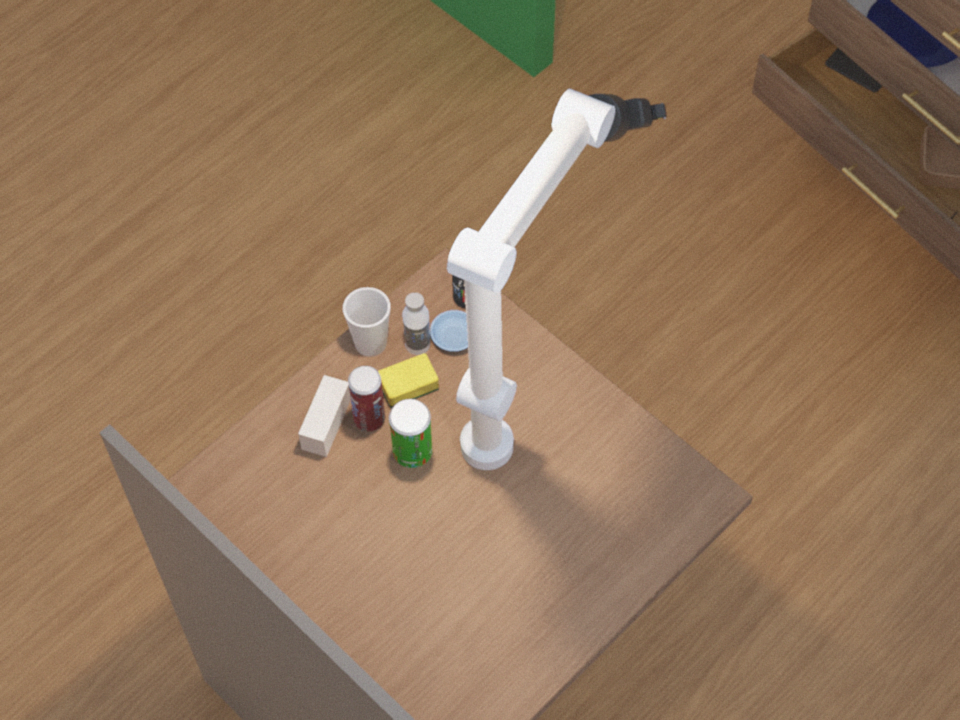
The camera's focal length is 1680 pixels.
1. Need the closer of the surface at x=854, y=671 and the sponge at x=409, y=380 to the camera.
The sponge at x=409, y=380.
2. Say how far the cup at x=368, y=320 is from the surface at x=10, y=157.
About 5.4 ft.
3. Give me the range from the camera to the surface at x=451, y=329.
About 9.5 ft.
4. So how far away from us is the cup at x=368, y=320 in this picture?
About 9.4 ft.
